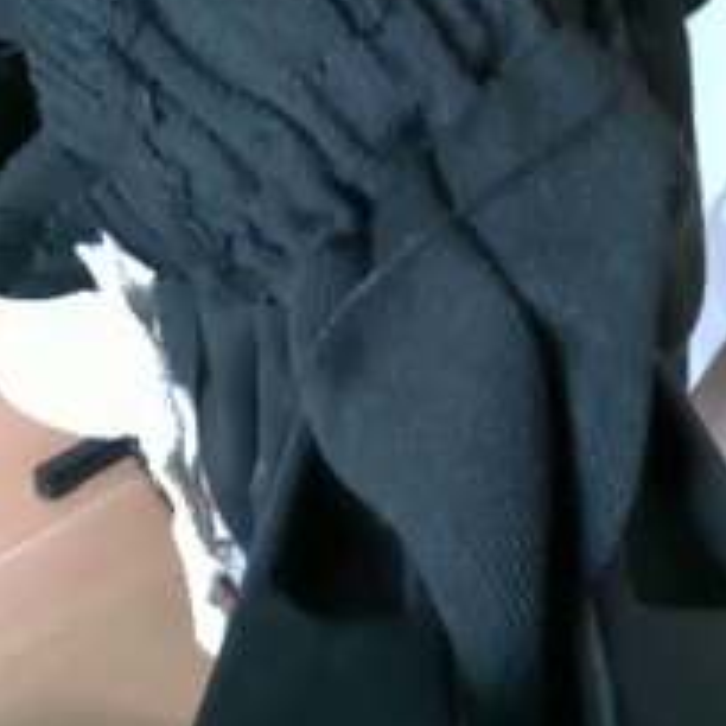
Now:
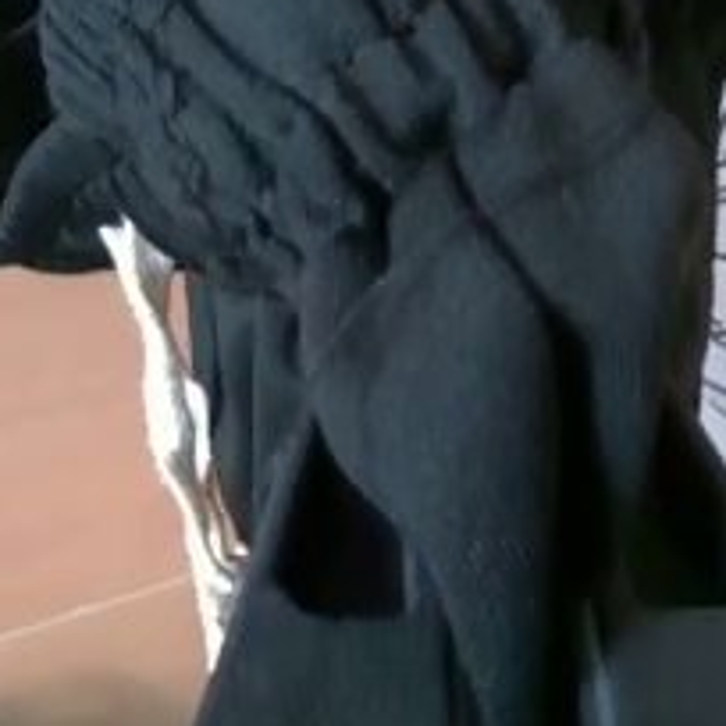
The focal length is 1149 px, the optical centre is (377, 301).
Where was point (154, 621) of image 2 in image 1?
out of view
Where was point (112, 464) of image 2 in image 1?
out of view
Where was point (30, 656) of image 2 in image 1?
out of view
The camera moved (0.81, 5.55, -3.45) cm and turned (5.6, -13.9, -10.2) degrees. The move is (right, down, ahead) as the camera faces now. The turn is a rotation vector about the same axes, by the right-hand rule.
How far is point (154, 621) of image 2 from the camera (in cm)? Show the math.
Same point in image 1: out of view, so can't triangulate
Depth by eye ≈ 134.4 cm
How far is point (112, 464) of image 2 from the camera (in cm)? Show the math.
Same point in image 1: out of view, so can't triangulate
Depth by eye ≈ 149.2 cm
